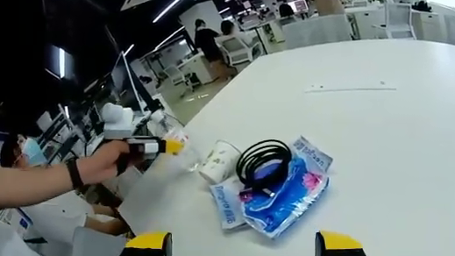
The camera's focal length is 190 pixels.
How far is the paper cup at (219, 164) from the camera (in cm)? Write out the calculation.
True span ≈ 8.4 cm
Endpoints: (209, 181), (231, 146)
Span in pixels = sqrt((231 - 209)^2 + (181 - 146)^2) = 41 px
Depth = focal length * true span / span in pixels = 190 * 8.4 / 41 = 38.9 cm
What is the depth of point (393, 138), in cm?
26.0
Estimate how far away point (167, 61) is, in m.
4.590
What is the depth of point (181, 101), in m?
4.269
